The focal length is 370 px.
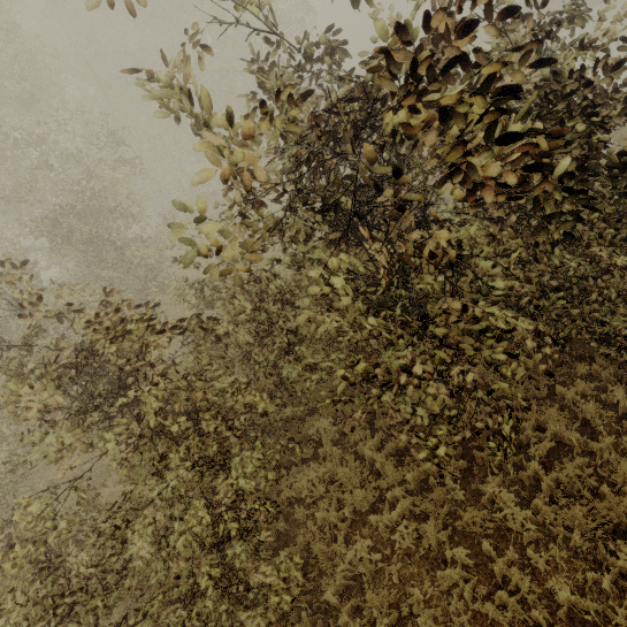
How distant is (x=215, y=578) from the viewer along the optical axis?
5324 millimetres

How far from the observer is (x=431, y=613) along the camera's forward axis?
5185 mm

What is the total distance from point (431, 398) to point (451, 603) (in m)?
2.97

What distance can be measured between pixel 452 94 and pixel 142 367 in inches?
169

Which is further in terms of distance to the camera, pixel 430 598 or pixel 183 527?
pixel 430 598

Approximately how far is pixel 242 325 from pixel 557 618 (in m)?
6.02

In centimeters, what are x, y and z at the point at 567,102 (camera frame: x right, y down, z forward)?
(237, -197, 320)

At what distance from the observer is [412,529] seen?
6107 millimetres

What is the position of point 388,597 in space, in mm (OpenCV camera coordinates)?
(1085, 4017, 5390)

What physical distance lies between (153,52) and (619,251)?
885 inches

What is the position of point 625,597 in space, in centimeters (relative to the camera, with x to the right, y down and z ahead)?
(388, 351, 453)

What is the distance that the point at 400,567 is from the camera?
19.1 feet

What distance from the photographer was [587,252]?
14.4 ft

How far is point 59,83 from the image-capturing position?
14.3 m

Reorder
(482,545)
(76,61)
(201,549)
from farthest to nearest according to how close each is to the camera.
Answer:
(76,61)
(482,545)
(201,549)

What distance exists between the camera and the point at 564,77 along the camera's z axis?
3283mm

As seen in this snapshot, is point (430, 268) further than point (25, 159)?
No

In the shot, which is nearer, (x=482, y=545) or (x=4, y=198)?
(x=482, y=545)

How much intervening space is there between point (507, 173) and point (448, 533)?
223 inches

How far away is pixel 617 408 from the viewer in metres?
6.01

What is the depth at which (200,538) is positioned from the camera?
485cm

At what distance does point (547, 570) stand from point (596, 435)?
88.6 inches

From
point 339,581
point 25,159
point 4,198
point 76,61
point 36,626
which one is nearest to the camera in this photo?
point 36,626
